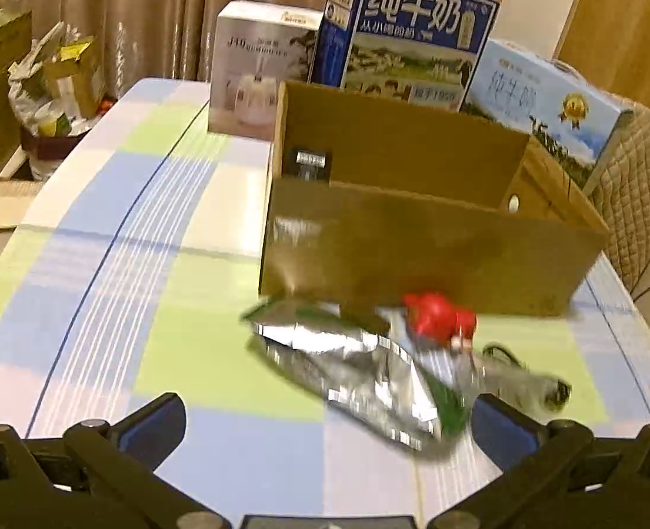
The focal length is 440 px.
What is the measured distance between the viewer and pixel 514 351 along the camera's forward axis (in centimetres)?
41.2

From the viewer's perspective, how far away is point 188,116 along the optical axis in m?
0.644

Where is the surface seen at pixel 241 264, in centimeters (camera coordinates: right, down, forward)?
(-8.2, 0.0, 43.1)

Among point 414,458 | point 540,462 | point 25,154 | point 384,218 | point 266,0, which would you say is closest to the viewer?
point 540,462

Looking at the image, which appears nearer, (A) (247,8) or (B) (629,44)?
(A) (247,8)

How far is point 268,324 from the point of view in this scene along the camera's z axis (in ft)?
1.094

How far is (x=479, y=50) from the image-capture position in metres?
0.582

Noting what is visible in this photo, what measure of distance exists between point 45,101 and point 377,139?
0.957 metres

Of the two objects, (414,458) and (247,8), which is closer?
(414,458)

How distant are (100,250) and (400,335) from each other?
308mm

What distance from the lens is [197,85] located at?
74.9cm

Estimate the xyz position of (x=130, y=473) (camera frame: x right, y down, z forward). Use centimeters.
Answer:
(-3.7, 3.8, 7.0)

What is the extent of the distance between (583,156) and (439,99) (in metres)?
0.258

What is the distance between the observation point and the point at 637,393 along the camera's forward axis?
395mm

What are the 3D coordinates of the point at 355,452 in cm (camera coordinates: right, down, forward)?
(2.2, 13.8, 30.3)

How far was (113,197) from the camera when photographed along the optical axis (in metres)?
0.469

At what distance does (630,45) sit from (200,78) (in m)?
1.422

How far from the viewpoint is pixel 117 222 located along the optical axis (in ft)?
1.446

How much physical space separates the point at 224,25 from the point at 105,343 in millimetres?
419

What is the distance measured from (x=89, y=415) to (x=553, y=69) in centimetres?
78.1

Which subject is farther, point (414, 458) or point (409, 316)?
point (409, 316)

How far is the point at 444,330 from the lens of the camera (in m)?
0.378

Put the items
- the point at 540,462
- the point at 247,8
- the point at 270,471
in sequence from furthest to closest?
the point at 247,8 → the point at 270,471 → the point at 540,462
